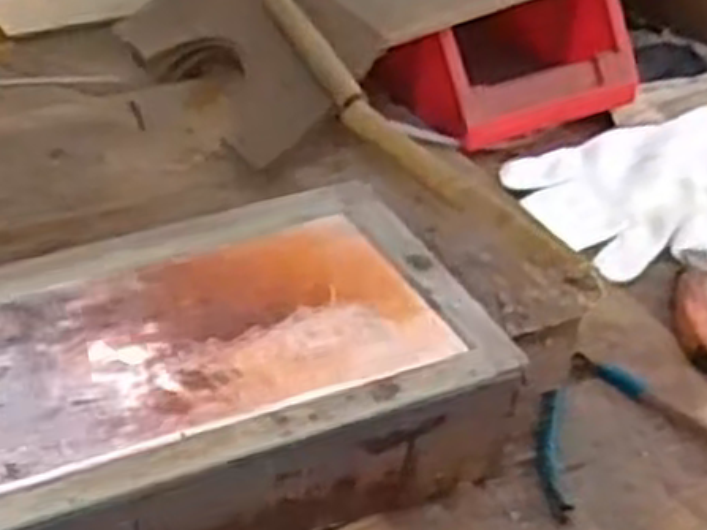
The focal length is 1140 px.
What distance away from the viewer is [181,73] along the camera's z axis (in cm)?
90.9

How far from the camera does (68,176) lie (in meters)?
0.776

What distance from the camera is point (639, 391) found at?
63.2cm

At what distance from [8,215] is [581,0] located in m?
0.457

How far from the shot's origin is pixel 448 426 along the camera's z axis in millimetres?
525

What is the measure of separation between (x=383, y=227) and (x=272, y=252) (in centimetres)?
6.2

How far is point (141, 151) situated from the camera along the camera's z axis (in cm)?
80.9

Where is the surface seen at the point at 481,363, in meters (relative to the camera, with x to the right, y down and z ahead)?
(0.057, 0.044, 0.523)

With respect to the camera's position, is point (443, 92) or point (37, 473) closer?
point (37, 473)

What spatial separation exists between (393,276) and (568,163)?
0.307 metres

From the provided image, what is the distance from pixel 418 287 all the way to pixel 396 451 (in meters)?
0.090

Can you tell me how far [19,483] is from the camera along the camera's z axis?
444mm

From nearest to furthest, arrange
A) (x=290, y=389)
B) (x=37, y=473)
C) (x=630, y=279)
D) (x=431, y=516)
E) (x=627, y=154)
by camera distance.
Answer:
(x=37, y=473) < (x=290, y=389) < (x=431, y=516) < (x=630, y=279) < (x=627, y=154)

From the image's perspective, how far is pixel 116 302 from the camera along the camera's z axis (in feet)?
1.751

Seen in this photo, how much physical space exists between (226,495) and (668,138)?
50.6 centimetres

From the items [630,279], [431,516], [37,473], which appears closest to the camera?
[37,473]

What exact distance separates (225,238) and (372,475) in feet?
0.495

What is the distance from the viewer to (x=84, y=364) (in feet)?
1.632

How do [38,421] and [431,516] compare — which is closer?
[38,421]

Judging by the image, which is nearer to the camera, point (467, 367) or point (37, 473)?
point (37, 473)

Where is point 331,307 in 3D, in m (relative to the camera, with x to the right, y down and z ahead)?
(-0.011, 0.020, 0.547)

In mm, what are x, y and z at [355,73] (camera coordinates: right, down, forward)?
(1, -126, 762)

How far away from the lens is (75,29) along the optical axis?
3.097 feet
